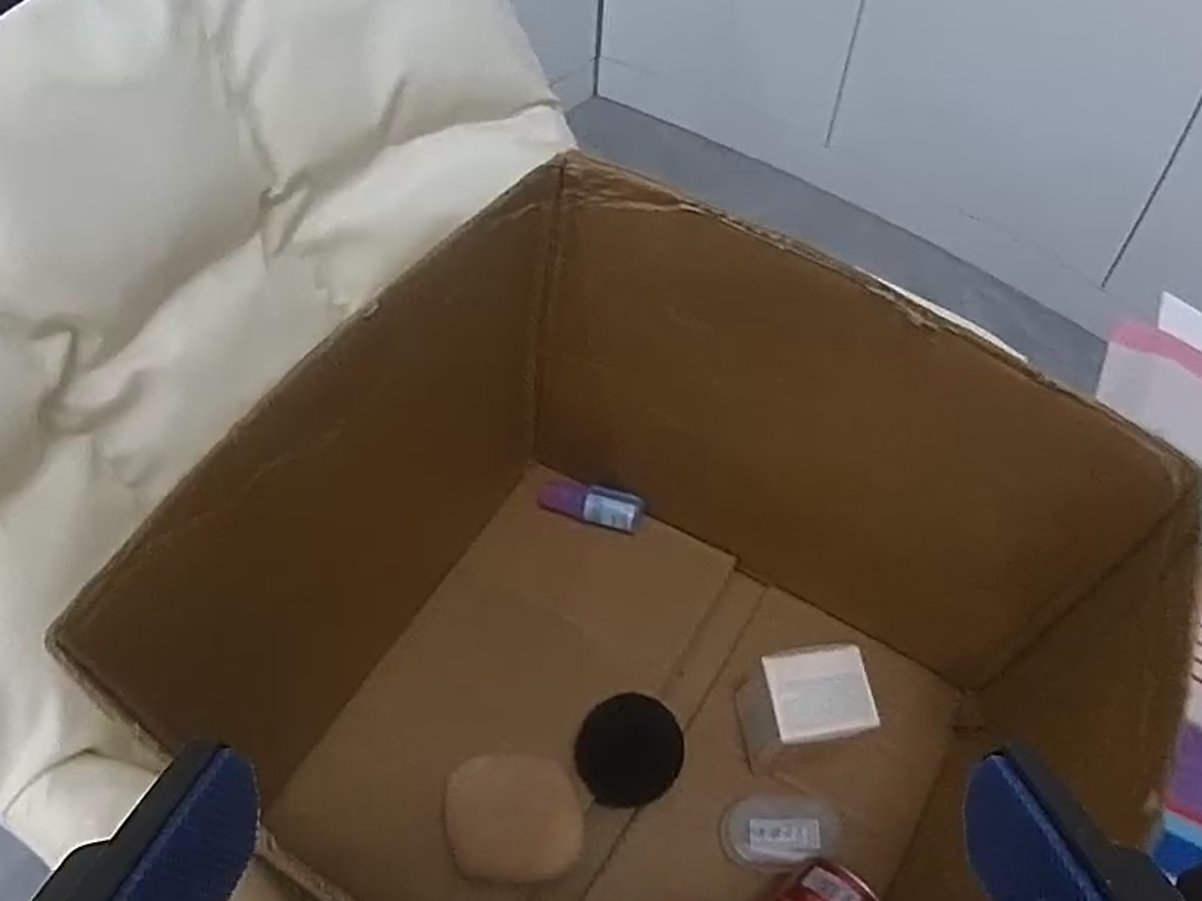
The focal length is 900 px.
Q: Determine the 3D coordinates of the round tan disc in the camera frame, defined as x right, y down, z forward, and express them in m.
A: [-0.043, 0.140, 0.393]
